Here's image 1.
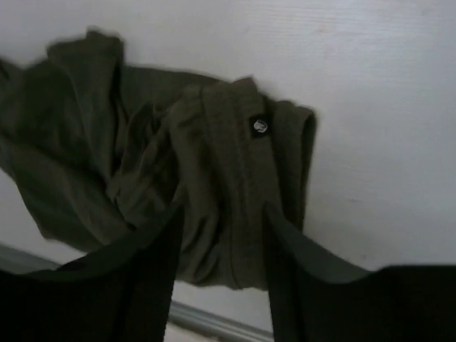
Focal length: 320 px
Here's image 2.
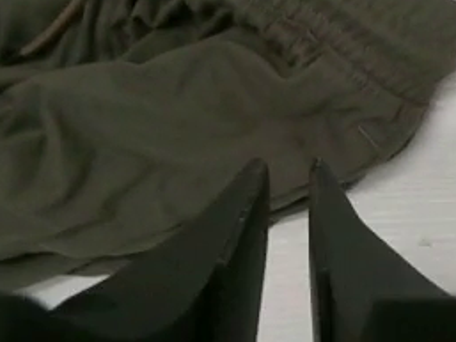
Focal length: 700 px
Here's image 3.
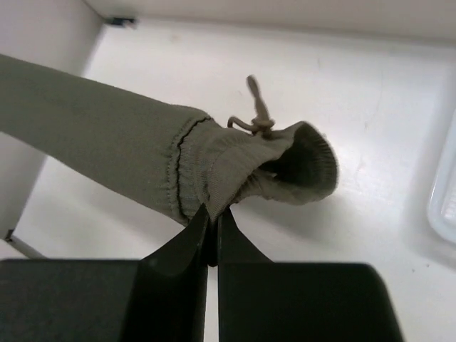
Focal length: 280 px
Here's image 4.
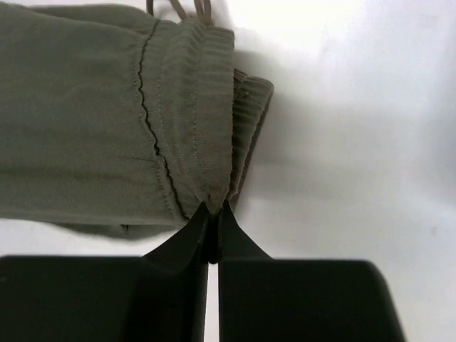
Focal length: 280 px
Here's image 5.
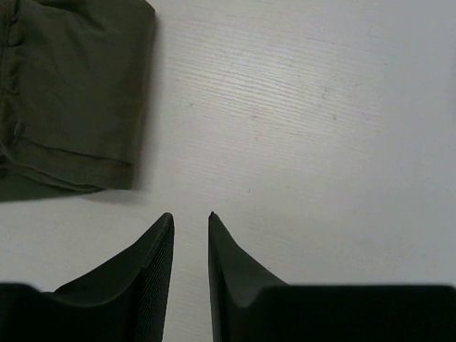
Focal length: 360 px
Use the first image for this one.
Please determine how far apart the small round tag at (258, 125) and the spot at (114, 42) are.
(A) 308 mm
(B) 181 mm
B
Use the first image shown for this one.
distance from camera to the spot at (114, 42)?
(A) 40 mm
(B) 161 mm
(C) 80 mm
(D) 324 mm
D
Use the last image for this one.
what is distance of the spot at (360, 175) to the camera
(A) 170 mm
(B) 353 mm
B
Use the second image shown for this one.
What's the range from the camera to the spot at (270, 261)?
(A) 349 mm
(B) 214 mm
A
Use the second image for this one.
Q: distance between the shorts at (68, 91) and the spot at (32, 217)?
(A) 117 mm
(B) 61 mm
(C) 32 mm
B
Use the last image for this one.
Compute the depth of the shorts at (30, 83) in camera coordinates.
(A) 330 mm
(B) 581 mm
A
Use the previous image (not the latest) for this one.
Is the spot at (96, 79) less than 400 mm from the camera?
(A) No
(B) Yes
B
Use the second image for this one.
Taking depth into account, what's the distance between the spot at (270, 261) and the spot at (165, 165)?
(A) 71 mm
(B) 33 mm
A
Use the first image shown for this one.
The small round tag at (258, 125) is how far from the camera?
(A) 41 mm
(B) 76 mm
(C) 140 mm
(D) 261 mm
D
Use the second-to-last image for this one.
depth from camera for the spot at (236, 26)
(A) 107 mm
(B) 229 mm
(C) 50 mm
B
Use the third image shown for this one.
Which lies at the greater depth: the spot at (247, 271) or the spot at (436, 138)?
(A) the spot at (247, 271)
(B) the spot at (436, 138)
B
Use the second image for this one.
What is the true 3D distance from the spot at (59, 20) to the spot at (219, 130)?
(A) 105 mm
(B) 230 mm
A
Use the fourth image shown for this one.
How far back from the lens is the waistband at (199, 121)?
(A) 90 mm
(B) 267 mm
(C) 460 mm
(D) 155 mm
D
